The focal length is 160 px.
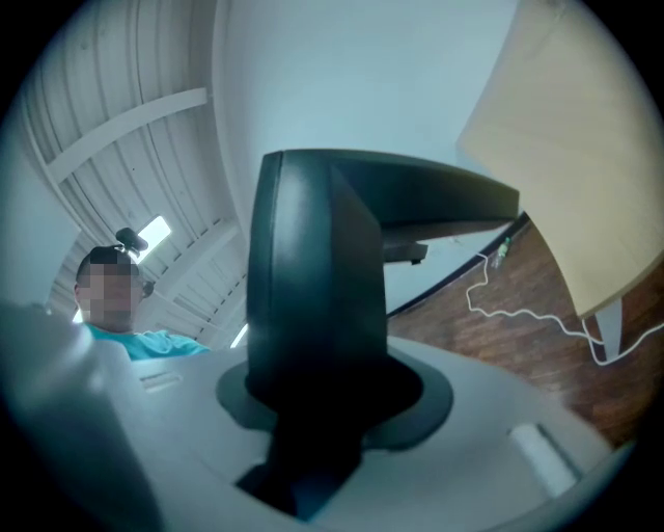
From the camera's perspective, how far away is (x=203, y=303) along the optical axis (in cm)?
213.6

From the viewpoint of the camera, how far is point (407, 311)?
178.8 centimetres

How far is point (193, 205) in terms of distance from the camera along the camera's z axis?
1.346 metres

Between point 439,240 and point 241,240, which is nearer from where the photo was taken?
point 439,240

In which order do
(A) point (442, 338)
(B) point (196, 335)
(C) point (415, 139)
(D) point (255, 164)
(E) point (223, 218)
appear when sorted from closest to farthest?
(C) point (415, 139)
(A) point (442, 338)
(D) point (255, 164)
(E) point (223, 218)
(B) point (196, 335)

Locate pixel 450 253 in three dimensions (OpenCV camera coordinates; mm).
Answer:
(929, -74, 1063)

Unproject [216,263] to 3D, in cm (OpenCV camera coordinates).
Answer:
(-180.3, 1.6, 210.5)

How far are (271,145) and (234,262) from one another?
2.188 meters

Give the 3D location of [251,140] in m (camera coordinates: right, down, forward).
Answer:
(-0.672, -1.008, 1.020)

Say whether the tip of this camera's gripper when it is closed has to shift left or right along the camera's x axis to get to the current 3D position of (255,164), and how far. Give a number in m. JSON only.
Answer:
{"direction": "left", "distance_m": 0.687}

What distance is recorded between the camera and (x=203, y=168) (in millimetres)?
1235

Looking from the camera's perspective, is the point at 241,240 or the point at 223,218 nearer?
the point at 223,218

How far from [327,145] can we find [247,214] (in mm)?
1348

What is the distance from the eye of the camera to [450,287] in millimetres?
1210

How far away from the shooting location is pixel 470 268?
3.392ft

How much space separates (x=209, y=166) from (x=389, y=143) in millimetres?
1768

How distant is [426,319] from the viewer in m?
1.339

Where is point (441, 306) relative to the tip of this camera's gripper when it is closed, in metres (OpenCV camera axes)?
(0.990, 0.341, 1.119)

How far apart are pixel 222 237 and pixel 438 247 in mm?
2286

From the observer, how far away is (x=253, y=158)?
1.150m

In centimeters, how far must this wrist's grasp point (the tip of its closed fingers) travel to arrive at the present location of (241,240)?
258.1

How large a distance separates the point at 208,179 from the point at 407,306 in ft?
9.071

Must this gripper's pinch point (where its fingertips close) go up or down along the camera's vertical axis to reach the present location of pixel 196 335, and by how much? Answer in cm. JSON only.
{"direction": "down", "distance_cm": 125.7}

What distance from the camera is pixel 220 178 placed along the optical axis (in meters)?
1.447

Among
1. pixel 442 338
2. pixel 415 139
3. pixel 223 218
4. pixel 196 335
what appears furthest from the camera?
pixel 196 335

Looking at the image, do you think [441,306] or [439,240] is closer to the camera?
[439,240]

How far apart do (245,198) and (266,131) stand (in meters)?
0.857
